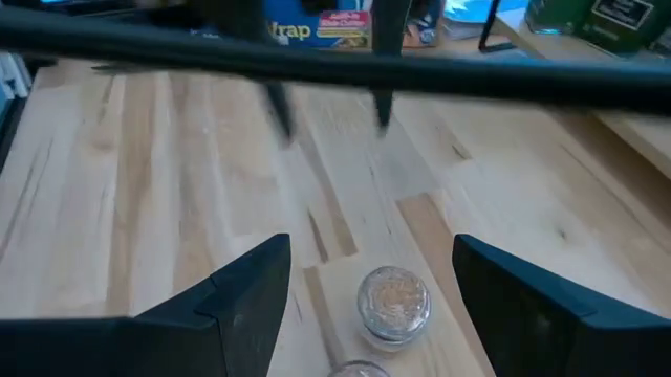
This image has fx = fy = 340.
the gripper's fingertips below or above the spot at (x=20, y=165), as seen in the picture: below
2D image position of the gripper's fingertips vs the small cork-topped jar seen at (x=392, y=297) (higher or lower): higher
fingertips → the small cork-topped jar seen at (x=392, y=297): 12 centimeters
